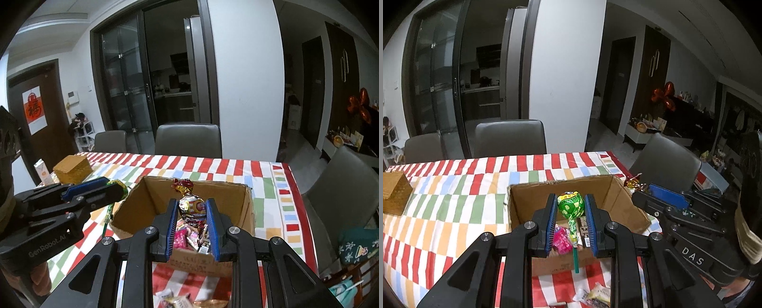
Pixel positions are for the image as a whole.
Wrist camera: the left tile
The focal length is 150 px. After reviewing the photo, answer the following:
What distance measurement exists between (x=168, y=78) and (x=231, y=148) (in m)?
2.974

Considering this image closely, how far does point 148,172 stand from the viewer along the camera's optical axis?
0.606 m

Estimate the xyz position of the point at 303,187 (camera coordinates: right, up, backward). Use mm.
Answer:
(1303, -285, -1324)

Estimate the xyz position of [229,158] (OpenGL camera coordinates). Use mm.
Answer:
(396, 51, -1482)

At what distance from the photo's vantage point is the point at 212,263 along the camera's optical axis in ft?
0.569

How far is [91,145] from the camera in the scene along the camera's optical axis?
1.770 metres

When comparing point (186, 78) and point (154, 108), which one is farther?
point (186, 78)

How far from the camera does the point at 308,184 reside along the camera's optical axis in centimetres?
133.9

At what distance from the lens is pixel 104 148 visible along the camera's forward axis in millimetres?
885

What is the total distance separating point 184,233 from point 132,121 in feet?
5.717

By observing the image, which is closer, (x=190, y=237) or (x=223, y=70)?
(x=190, y=237)

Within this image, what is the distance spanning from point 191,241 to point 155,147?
2.050 ft

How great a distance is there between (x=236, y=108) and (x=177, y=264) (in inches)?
49.22

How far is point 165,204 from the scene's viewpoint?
353 millimetres

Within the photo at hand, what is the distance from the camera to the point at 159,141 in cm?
81.6

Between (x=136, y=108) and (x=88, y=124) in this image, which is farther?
(x=88, y=124)

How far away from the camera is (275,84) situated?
950 mm
